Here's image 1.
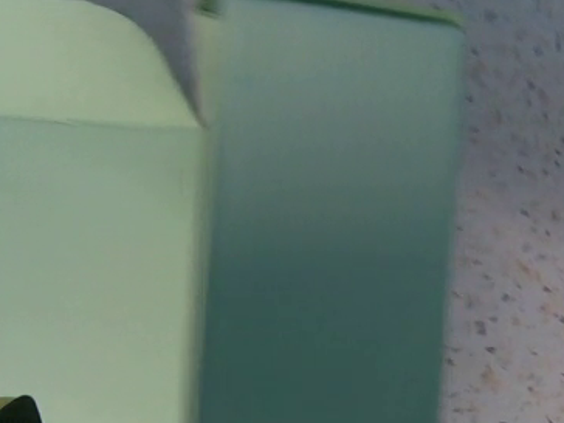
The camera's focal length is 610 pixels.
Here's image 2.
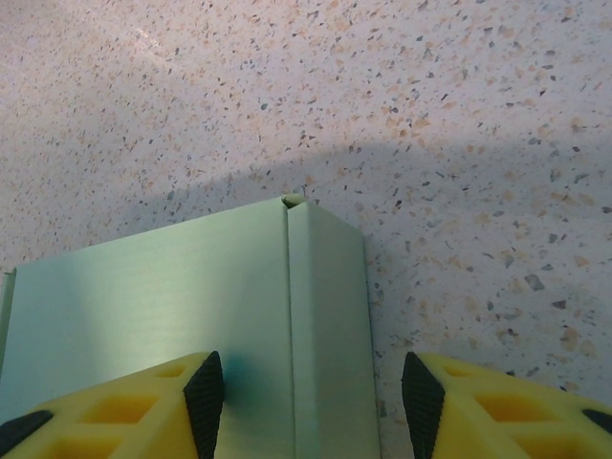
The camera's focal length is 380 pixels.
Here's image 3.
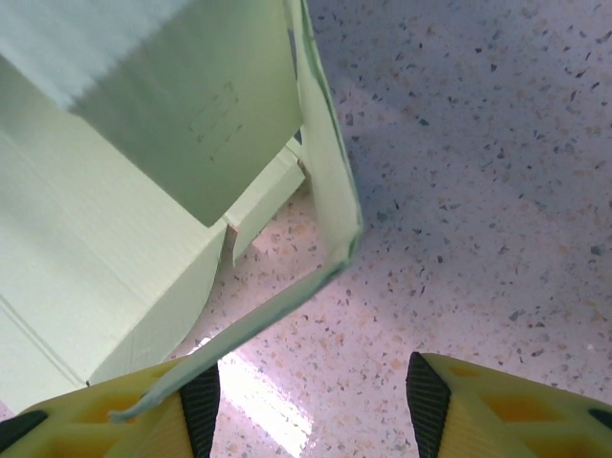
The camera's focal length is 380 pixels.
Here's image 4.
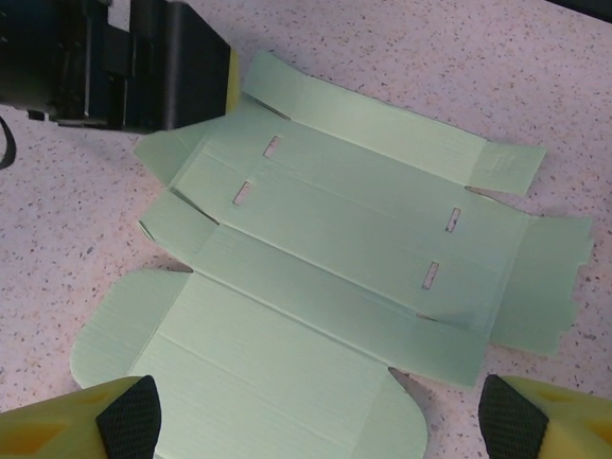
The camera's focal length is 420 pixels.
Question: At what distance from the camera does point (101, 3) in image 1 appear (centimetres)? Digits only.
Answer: 19.3

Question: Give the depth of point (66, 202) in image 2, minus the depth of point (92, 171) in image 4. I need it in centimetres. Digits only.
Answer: -8.7

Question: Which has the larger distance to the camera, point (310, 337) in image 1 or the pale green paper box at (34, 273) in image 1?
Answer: pale green paper box at (34, 273) in image 1

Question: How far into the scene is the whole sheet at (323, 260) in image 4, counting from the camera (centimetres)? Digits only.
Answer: 28.0

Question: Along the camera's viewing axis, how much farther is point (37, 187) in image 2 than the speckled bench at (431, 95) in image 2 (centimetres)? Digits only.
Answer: 12.9

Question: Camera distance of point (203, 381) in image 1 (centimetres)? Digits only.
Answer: 9.5

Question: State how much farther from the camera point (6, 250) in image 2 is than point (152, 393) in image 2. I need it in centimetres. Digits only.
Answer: 18.8

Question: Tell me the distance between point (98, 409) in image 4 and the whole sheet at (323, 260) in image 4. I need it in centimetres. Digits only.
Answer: 21.3

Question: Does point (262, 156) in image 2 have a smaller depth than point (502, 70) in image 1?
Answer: Yes.

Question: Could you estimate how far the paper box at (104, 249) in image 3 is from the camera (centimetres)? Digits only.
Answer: 16.7

